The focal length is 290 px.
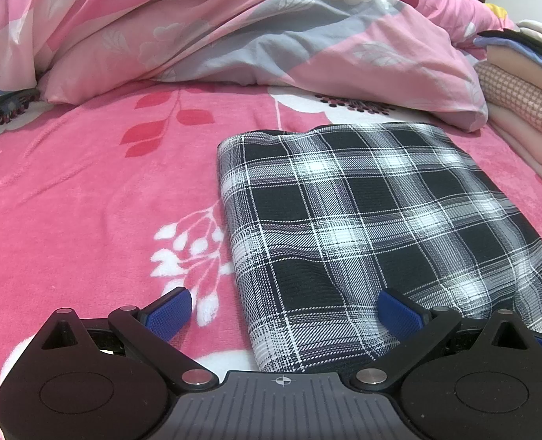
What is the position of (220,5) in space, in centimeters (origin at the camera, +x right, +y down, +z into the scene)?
(-7.0, -28.2, 31.0)

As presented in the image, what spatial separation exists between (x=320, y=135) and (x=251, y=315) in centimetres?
15.7

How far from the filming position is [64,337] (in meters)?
0.076

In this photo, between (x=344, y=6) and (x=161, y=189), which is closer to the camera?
(x=161, y=189)

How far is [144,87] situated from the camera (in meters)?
0.371

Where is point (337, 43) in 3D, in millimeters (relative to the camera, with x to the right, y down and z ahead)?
(84, -232, 330)

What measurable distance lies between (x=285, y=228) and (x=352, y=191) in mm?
57

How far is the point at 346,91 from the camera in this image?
14.77 inches

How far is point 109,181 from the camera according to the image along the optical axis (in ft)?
0.752

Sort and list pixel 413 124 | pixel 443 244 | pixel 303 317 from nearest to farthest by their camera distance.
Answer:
pixel 303 317
pixel 443 244
pixel 413 124

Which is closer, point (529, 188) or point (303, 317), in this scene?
point (303, 317)

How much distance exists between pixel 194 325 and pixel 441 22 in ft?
1.956

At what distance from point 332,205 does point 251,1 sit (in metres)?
0.315

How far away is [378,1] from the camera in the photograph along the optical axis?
0.309 metres

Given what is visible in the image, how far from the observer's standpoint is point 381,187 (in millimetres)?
199

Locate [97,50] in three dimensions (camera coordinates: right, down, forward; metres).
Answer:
(-0.230, -0.222, 0.292)

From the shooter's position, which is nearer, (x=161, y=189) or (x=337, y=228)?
(x=337, y=228)

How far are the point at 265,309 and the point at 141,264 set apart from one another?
90mm

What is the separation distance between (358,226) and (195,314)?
0.360 feet

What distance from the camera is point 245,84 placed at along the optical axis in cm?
38.6

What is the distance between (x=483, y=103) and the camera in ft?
1.167

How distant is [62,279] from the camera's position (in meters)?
0.156

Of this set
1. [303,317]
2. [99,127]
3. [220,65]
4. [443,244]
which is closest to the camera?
[303,317]
